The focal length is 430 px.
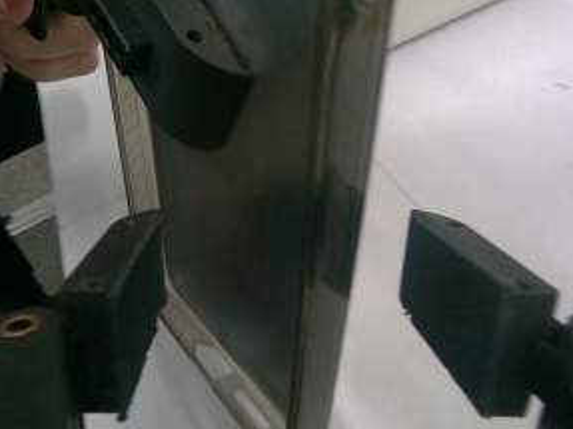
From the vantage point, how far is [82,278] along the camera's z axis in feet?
0.242

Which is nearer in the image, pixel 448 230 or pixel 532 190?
pixel 448 230

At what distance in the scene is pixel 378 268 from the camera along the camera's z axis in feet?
0.728

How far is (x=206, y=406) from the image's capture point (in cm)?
19.5

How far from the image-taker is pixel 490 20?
324 millimetres

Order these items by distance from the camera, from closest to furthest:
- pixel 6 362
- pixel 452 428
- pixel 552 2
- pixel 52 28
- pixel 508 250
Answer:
pixel 6 362
pixel 52 28
pixel 452 428
pixel 508 250
pixel 552 2

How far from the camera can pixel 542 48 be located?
29.7cm

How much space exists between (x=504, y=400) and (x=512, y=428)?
0.123 meters

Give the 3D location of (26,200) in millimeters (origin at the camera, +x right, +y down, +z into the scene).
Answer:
(-846, -46, 1333)

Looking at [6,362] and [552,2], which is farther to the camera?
[552,2]

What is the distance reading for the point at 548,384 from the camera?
0.066 meters

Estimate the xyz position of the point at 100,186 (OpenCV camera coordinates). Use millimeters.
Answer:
(-132, -20, 296)

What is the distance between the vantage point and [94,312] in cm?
7.0

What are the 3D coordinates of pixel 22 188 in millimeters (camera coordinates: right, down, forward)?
(-885, -88, 1372)

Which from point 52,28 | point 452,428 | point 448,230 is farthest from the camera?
point 452,428

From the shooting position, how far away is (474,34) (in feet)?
1.044

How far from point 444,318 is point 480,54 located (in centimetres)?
27.4

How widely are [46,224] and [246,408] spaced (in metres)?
1.284

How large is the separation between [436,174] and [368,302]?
0.087 meters

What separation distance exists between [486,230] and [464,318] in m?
0.162

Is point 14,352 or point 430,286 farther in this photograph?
point 430,286

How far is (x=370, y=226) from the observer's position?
0.238 meters

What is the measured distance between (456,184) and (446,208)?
1.8cm
